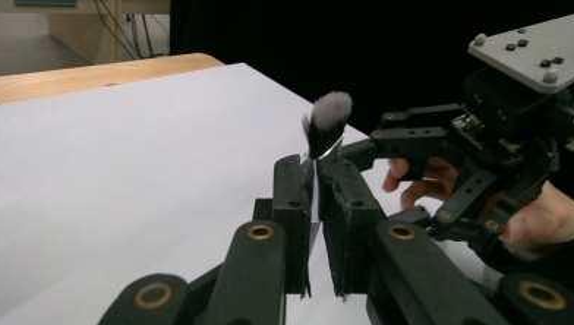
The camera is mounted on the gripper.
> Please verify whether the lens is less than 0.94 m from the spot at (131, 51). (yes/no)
No.
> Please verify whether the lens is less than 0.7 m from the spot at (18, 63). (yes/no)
No.
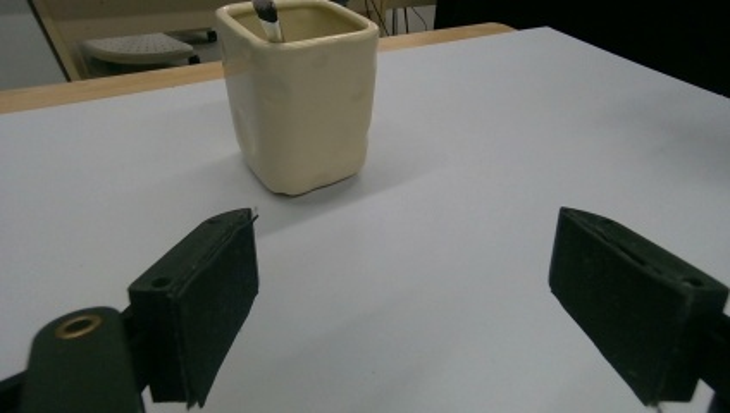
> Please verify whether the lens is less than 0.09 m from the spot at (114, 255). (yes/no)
No.
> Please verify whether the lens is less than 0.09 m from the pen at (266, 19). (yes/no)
No.
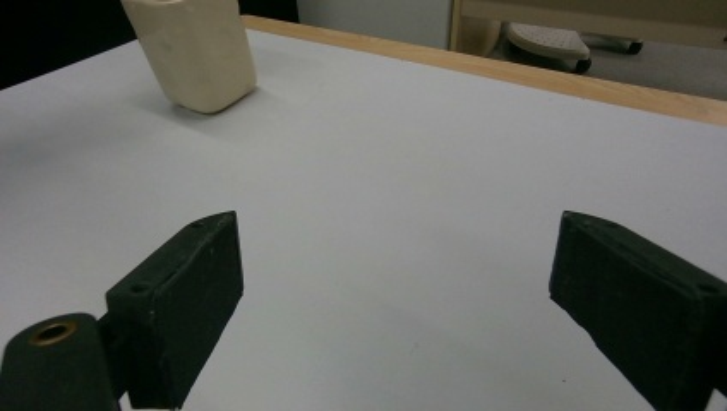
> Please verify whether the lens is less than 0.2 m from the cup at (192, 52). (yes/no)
No.
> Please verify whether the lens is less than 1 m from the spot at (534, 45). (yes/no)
No.
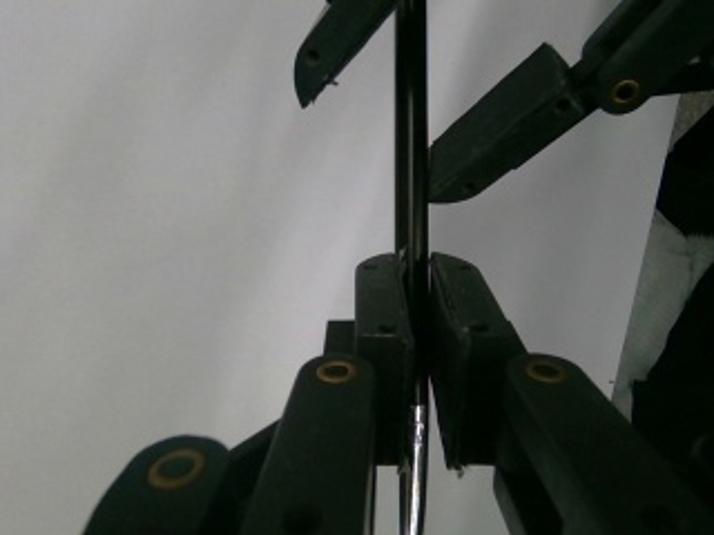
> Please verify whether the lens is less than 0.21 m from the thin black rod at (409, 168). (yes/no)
Yes.
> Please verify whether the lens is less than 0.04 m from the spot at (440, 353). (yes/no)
No.
